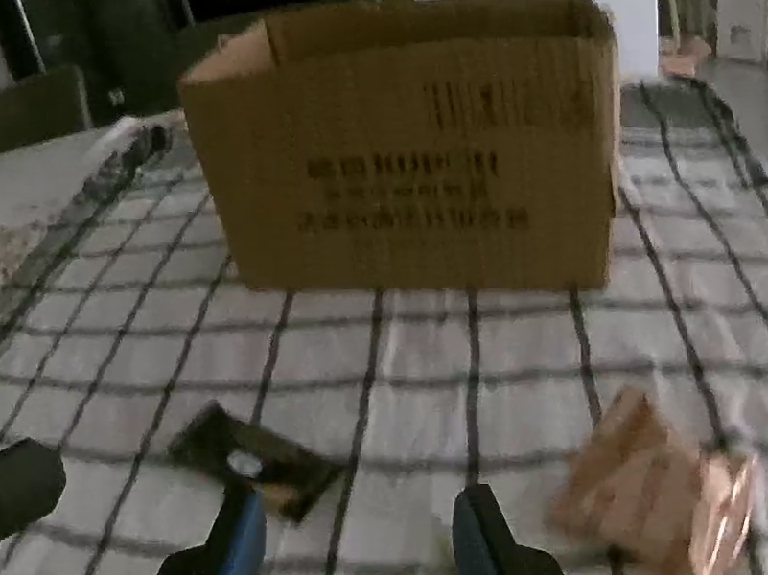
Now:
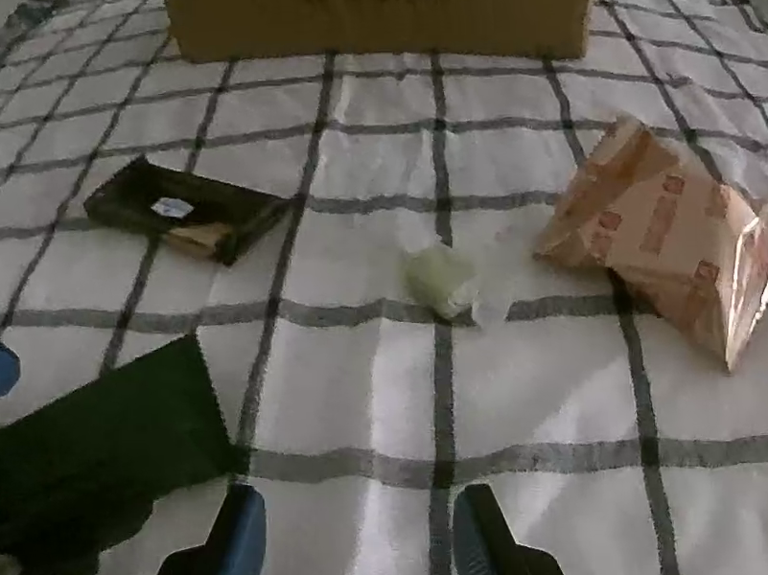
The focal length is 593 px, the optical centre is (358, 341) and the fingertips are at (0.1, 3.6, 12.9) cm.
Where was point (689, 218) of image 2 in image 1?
[670, 497]
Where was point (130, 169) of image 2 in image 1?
[205, 414]
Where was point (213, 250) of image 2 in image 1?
[281, 506]
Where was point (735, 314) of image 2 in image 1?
[707, 570]
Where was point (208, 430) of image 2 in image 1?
out of view
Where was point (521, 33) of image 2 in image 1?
[548, 271]
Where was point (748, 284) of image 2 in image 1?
[721, 540]
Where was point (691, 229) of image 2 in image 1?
[671, 506]
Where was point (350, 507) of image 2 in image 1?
out of view
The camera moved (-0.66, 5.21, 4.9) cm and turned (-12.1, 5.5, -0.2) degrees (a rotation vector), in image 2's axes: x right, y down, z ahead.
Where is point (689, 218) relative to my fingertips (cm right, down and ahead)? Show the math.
Same point in image 1: (670, 497)
Lens distortion: too large to triangulate
Estimated depth ≈ 15.8 cm
Right of the camera ≈ 10.1 cm
Down from the camera ≈ -3.7 cm
Offset = (right, down, depth) - fingertips = (10.1, -3.7, 15.8) - (0.1, 3.6, 12.9) = (10.0, -7.3, 2.9) cm
Would closing now pinch that exact spot? no
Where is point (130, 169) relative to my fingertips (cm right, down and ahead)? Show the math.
Same point in image 1: (205, 414)
Lens distortion: too large to triangulate
Estimated depth ≈ 24.2 cm
Right of the camera ≈ -10.1 cm
Down from the camera ≈ -7.6 cm
Offset = (right, down, depth) - fingertips = (-10.1, -7.6, 24.2) - (0.1, 3.6, 12.9) = (-10.2, -11.2, 11.3) cm
Would closing now pinch that exact spot? no
